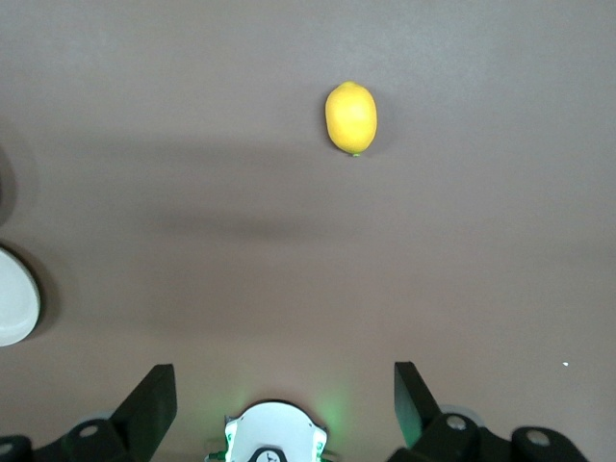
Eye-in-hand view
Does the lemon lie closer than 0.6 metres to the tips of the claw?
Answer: yep
